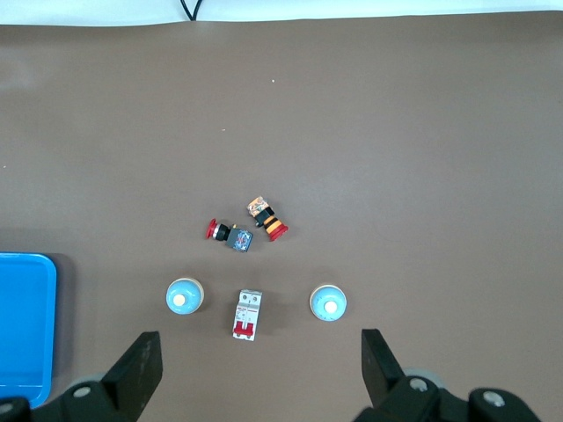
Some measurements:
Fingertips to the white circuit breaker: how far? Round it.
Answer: 0.40 meters
